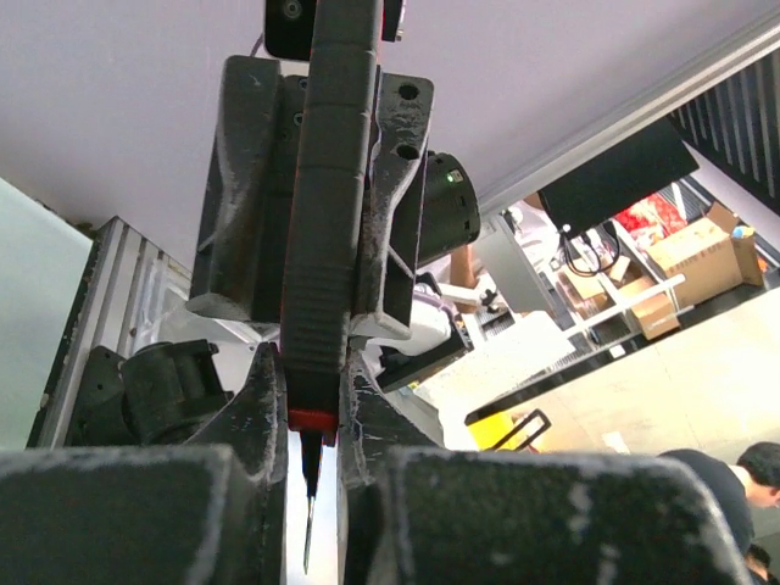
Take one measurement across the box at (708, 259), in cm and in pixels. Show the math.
Actual size ≈ 53.2 cm
Endpoints: (688, 225), (726, 289)
Apparent size = √((726 - 688)² + (289 - 225)²) = 74 px
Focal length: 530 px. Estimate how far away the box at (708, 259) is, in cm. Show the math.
Distance = focal length × actual size / apparent size = 530 × 53.2 / 74 = 381.0 cm
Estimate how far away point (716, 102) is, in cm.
361.6
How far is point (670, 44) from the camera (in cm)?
63.5
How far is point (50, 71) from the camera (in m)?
0.549
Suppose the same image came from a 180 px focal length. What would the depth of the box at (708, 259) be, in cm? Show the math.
Distance = focal length × actual size / apparent size = 180 × 53.2 / 74 = 129.4 cm
